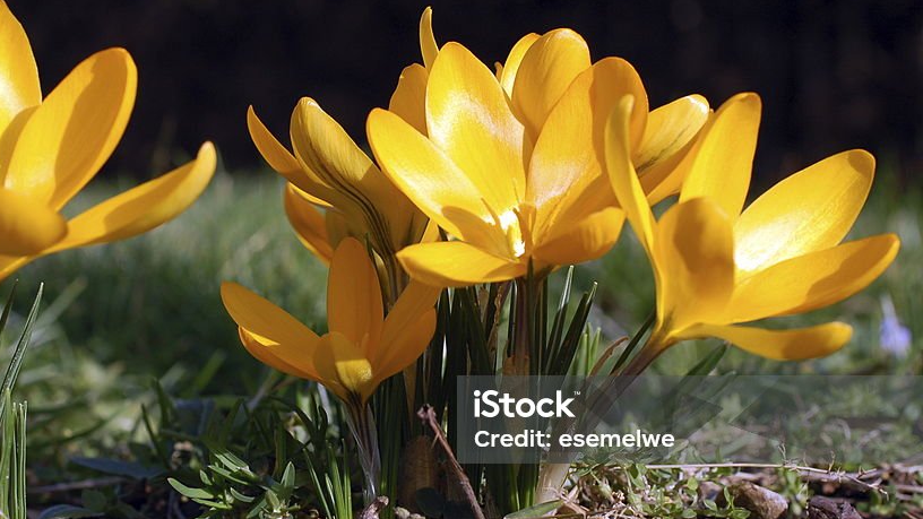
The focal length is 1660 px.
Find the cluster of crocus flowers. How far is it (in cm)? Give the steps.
Position in the image: (562, 208)
Endpoints: (289, 190), (895, 241)
Apparent size = sqrt((895 - 289)^2 + (241 - 190)^2) = 608 px
True size ≈ 10.5 cm
Depth = focal length * true size / apparent size = 1660 * 10.5 / 608 = 28.7 cm
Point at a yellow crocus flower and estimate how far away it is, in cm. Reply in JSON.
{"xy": [5, 143], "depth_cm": 28.4}
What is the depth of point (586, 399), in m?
0.297
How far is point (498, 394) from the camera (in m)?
0.300
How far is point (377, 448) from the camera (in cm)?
30.9
